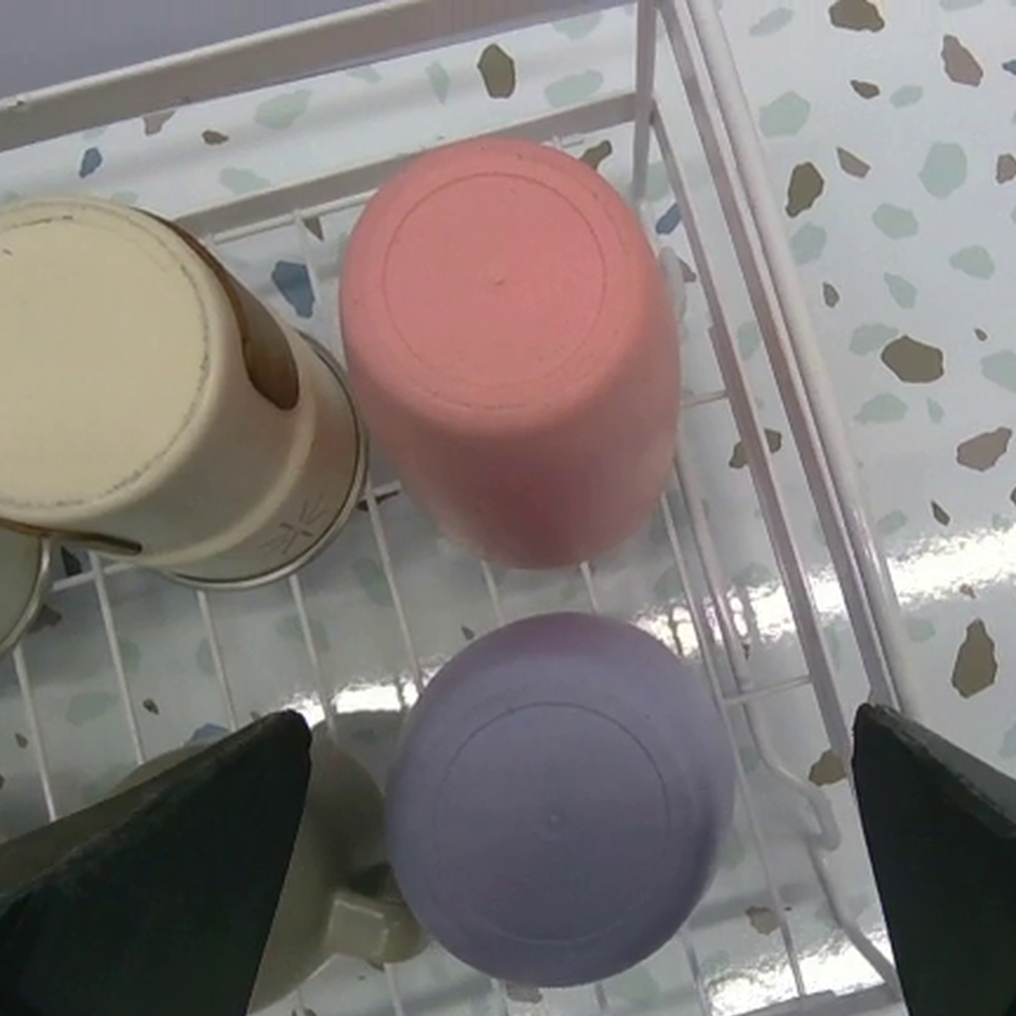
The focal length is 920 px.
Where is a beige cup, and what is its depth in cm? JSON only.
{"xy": [90, 377], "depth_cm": 17.0}
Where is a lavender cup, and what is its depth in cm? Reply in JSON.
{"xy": [553, 796], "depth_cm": 14.2}
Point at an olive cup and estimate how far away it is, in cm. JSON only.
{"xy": [325, 880], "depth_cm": 20.0}
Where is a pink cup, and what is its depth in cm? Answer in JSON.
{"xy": [511, 342], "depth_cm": 15.1}
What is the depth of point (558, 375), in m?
0.151
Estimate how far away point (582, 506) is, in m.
0.190
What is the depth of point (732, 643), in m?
0.297
